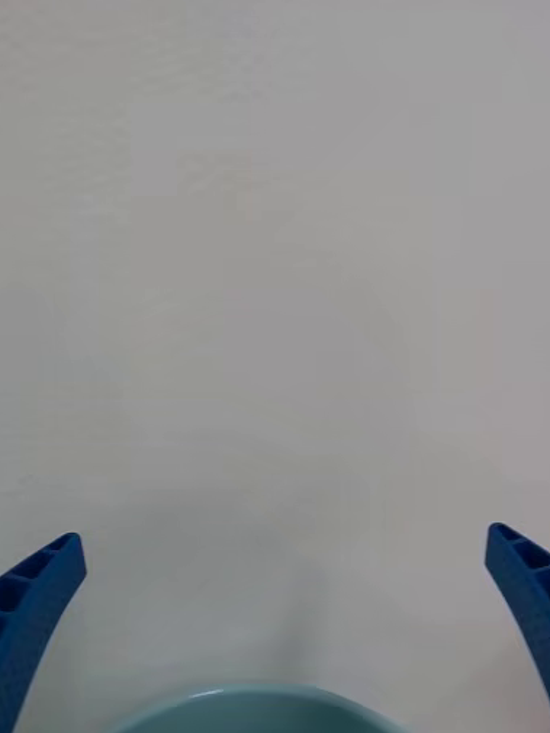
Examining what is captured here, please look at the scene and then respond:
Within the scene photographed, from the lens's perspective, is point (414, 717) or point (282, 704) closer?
point (282, 704)

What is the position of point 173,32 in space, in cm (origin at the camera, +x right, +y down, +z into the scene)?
(-2.9, -9.4, 16.3)

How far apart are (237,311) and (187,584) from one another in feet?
0.366

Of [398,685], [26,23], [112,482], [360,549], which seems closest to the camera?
[26,23]

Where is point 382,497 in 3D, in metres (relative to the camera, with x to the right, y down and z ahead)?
(0.046, 0.055, 0.239)

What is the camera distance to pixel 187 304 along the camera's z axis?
0.188m

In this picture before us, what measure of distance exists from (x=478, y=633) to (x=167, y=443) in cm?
20.9

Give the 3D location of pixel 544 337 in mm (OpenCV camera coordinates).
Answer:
(113, -12, 235)

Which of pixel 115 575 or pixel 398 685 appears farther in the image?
pixel 398 685

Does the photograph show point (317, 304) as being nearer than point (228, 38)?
No

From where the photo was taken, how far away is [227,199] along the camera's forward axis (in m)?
0.181

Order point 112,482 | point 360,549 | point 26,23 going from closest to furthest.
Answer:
point 26,23
point 112,482
point 360,549

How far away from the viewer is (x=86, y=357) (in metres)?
0.184

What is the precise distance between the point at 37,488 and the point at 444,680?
0.244 metres

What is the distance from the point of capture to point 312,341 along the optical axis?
20.5cm

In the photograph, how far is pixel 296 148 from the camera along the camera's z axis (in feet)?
0.599

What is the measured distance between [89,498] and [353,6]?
180 millimetres

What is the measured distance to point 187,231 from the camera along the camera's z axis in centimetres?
18.1

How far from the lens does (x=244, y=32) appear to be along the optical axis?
0.553ft

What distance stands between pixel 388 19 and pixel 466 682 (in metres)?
0.324

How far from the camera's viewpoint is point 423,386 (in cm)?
22.5

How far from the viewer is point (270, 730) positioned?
0.734 ft

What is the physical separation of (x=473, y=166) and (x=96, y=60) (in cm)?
12.7
